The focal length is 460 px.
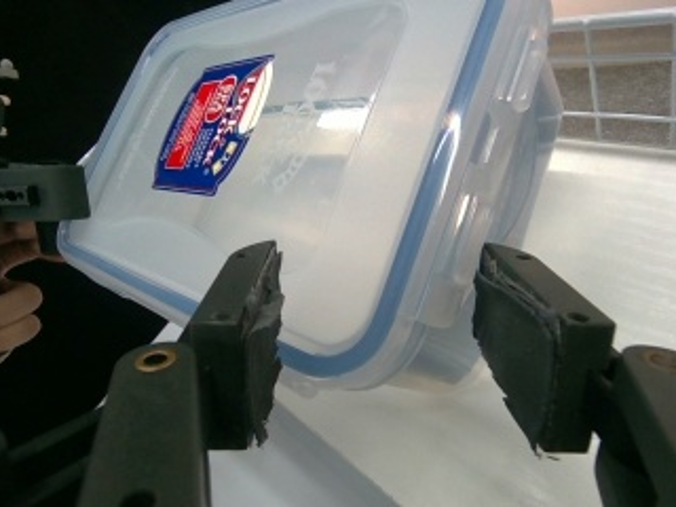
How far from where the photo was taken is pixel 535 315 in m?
0.077

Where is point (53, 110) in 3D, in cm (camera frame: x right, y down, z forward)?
(-63.5, -31.9, 102.2)

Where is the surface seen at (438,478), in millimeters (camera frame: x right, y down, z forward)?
(68, 152, 309)

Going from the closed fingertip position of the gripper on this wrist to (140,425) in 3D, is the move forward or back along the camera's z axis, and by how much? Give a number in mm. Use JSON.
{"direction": "back", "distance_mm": 57}

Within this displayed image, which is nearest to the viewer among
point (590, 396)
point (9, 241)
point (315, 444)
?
point (590, 396)

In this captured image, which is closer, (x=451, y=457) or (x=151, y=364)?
(x=151, y=364)

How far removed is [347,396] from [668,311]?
0.242 metres

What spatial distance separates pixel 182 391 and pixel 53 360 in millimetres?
1353

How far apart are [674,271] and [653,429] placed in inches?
13.40

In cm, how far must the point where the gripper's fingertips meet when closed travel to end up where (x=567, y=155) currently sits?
39.4

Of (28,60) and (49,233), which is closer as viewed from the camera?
(49,233)

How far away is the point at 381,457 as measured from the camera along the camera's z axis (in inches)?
13.22

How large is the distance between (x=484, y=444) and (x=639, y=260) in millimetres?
182

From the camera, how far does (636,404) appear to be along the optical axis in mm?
60

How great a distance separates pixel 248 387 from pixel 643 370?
58 mm

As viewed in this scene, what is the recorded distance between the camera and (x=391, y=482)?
324mm

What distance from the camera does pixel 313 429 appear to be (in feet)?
1.272

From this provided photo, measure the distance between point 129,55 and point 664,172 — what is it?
1135 millimetres

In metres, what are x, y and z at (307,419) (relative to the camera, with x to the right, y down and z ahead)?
(-0.026, 0.139, 0.385)

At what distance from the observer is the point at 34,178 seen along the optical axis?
8.44 inches

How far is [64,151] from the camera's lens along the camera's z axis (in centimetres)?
106.0

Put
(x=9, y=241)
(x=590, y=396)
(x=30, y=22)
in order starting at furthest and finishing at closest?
(x=30, y=22) > (x=9, y=241) > (x=590, y=396)

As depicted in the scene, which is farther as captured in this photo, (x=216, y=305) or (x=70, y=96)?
(x=70, y=96)

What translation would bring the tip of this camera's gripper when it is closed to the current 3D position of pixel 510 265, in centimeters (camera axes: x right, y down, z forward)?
(2.6, -0.4, -2.0)

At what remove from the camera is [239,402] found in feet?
0.241

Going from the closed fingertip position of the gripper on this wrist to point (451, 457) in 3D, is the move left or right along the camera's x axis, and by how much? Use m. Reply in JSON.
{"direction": "right", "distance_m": 0.068}

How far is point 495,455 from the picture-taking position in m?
0.301
